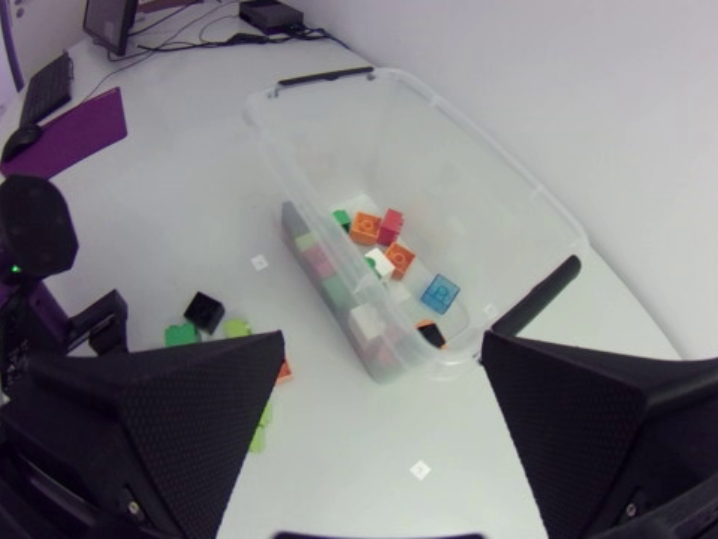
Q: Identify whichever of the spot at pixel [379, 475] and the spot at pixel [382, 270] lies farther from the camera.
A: The spot at pixel [382, 270].
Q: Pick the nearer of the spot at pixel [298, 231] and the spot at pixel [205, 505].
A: The spot at pixel [205, 505].
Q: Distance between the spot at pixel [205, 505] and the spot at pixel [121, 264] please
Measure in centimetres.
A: 39.4 cm.
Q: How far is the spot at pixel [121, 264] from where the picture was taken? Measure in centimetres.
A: 35.1 cm.
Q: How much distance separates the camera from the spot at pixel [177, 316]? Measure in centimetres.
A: 33.2 cm.
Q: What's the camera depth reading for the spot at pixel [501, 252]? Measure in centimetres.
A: 30.9 cm.
